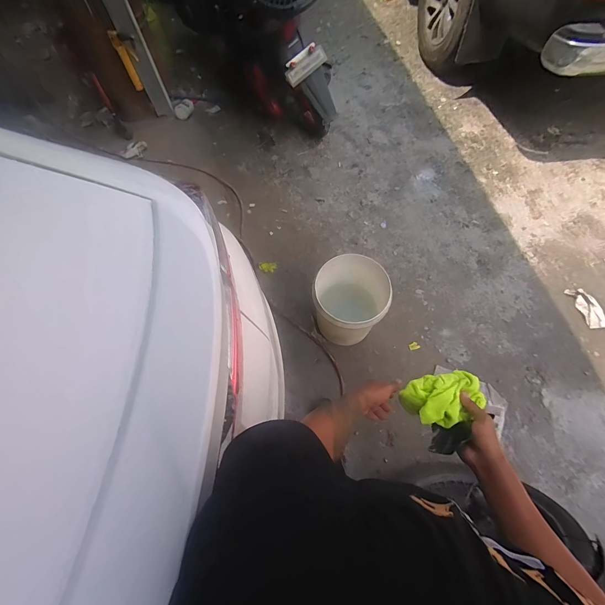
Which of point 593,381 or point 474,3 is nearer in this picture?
point 593,381

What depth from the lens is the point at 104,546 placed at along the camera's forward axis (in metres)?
0.270

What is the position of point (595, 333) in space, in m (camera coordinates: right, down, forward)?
(1.395, 0.149, 1.493)

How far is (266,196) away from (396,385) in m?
1.523

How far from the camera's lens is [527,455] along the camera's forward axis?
1316 mm

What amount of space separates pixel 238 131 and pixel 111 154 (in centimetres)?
79.1

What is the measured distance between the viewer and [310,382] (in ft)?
4.849

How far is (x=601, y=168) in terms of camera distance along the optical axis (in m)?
1.940

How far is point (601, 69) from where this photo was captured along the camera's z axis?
4.977ft

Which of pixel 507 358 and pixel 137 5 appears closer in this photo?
pixel 507 358

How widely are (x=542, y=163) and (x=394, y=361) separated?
1655mm

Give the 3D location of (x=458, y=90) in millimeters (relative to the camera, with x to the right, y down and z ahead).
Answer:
(1119, -1518, 2242)

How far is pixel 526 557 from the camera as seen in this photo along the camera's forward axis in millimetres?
313

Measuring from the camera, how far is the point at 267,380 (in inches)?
27.35

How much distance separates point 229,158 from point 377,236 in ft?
3.509

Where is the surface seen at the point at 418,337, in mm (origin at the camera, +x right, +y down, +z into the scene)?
(574, 171, 1557)

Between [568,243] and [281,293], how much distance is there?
5.300 feet

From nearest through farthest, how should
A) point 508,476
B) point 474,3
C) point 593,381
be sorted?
point 508,476
point 593,381
point 474,3

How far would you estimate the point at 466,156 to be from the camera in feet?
6.656

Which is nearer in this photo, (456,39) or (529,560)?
(529,560)

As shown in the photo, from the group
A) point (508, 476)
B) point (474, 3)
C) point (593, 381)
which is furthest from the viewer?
point (474, 3)

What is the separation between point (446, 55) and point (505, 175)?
0.959m

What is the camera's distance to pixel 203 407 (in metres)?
0.315
